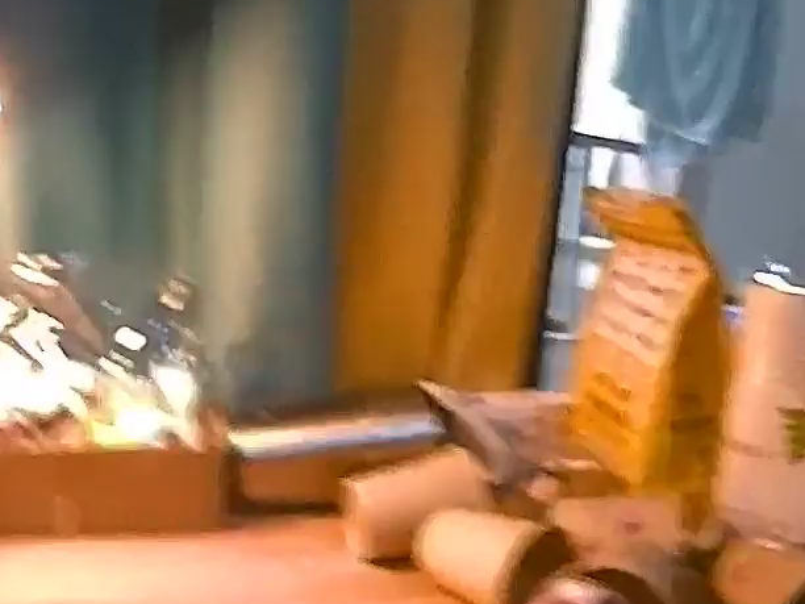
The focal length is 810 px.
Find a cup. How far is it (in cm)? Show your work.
Position in the image: (493, 561)
Opposite edges: (460, 597), (513, 517)
Size in the image = √((513 - 460)² + (597 - 517)²) = 96 px
True size ≈ 5.3 cm
Depth = focal length · true size / size in the image = 810 · 5.3 / 96 = 44.7 cm
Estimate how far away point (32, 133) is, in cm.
50.3
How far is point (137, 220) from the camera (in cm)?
58.3
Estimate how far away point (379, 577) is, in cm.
49.2
